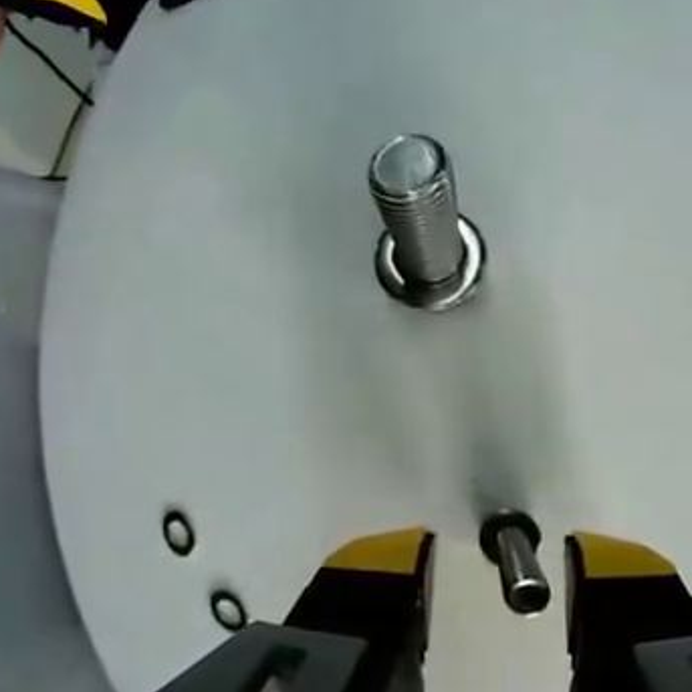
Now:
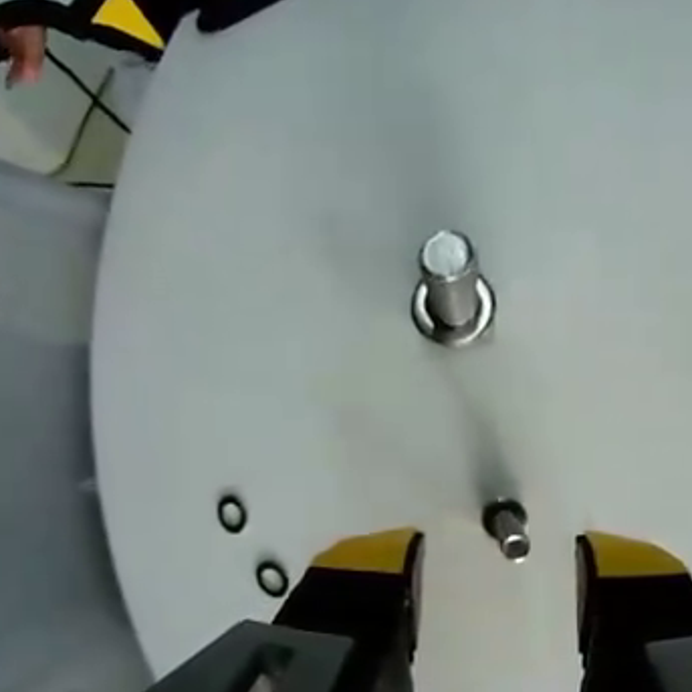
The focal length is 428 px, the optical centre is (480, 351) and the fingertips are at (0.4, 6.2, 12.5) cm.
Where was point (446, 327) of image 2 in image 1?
[420, 285]
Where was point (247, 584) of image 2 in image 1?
[202, 615]
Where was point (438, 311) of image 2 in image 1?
[409, 263]
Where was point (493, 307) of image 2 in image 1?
[483, 259]
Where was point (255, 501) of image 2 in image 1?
[203, 519]
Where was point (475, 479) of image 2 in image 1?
[466, 481]
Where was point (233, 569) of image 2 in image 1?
[185, 599]
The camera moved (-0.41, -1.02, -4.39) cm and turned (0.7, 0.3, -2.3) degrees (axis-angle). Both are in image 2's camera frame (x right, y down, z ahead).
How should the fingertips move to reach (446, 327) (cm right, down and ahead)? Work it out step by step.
Match in image 1: (420, 285)
Lens distortion: small
Corrected for the turn = (420, 285) rotated by (-0.7, -0.3, 2.3) degrees = (420, 288)
Disparity in y = 288 - 327 = -39 px
Pixels from centre = 288 - 351 = -63 px
Depth = (focal length * move down - pixels from centre * move ahead) / disparity = (428 * (-1.02) - (-63) * (-4.39)) / (-39) = (-436.56 - 276.57) / (-39) = -713.13 / (-39) = 18.3 cm
Right of the camera = (x - centre x) * depth / focal length = (446 - 480) * 18.3 / 428 = -1.5 cm
Down from the camera = (y - centre y) * depth / focal length = (327 - 351) * 18.3 / 428 = -1.0 cm
Offset = (right, down, depth) - fingertips = (-1.5, -1.0, 18.3) - (0.4, 6.2, 12.5) = (-1.9, -7.2, 5.8) cm
Would the fingertips close on that exact spot? no
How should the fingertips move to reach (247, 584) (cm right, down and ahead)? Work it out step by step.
Match in image 1: (202, 615)
Lens distortion: too large to triangulate
Estimated depth: about 16.6 cm
Right of the camera: about -11.6 cm
Down from the camera: about 11.5 cm
Offset = (right, down, depth) - fingertips = (-11.6, 11.5, 16.6) - (0.4, 6.2, 12.5) = (-12.0, 5.3, 4.1) cm
Would the fingertips close on that exact spot? no
